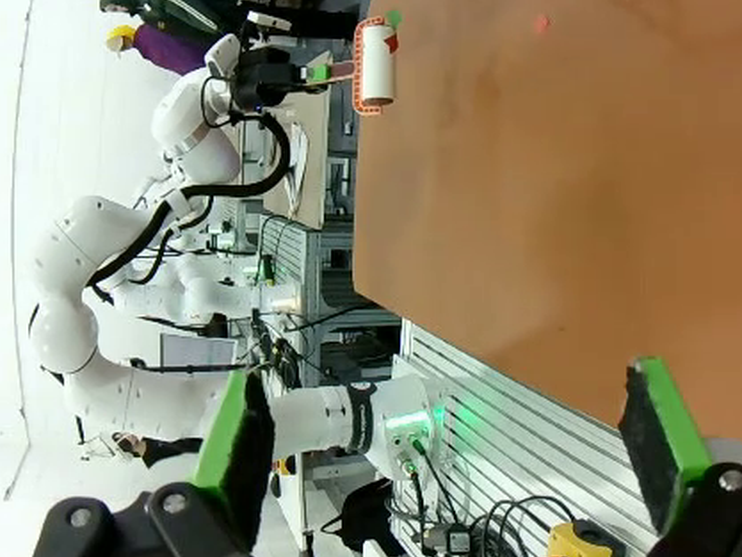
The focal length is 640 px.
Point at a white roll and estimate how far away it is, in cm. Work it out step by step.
Pixel: (378, 77)
Opposite edges: (378, 25), (378, 104)
Apparent span = 104 - 25 = 79 px
Physical span ≈ 10.8 cm
Depth = focal length × physical span / apparent span = 640 × 10.8 / 79 = 87.5 cm
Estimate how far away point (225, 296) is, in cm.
228.9
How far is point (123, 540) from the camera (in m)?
0.09
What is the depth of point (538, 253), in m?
0.71
